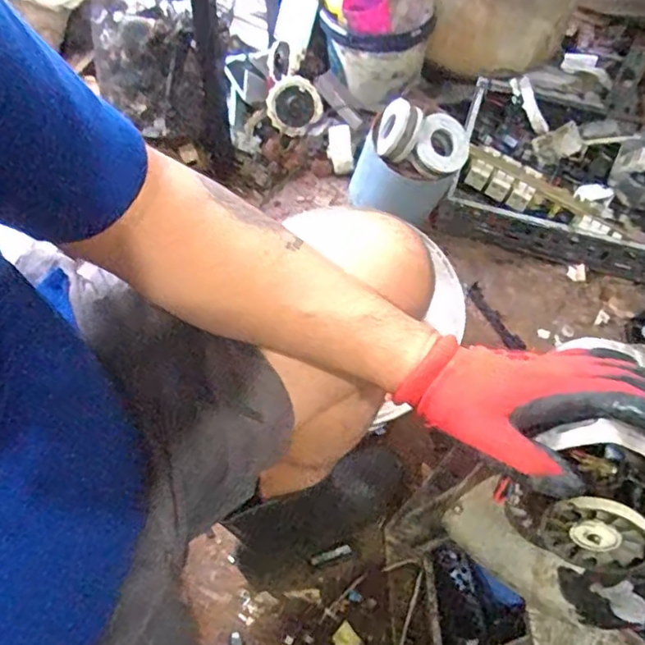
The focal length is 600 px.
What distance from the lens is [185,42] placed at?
1011 mm

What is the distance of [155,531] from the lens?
0.430 m

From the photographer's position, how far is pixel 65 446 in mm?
426

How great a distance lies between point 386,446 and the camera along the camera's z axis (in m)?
0.910

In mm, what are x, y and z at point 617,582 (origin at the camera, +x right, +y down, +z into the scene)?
(212, 186, 427)

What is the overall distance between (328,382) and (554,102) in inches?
37.22

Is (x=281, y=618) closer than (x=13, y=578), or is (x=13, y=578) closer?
(x=13, y=578)

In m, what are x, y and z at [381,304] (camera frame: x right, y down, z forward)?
(0.042, -0.013, 0.418)

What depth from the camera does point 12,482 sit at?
1.338ft

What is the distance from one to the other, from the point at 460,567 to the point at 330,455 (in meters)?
0.310

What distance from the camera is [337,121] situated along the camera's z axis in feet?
3.923

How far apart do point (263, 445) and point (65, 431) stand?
14.9 cm

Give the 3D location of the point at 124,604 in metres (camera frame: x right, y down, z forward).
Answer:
(-0.134, 0.191, 0.403)

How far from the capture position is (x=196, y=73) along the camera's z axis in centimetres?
106.2

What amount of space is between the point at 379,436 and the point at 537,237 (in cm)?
47.1

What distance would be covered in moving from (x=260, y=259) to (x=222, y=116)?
2.659 feet

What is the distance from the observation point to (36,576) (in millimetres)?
393

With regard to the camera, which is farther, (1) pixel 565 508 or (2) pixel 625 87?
(2) pixel 625 87

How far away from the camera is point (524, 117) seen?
115.7 centimetres

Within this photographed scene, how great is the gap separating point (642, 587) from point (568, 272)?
752 mm

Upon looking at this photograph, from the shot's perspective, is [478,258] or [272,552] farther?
[478,258]

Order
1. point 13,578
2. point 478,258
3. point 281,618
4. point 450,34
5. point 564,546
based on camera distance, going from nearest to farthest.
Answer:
point 13,578 < point 564,546 < point 281,618 < point 478,258 < point 450,34

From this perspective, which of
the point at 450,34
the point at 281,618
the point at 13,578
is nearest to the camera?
the point at 13,578
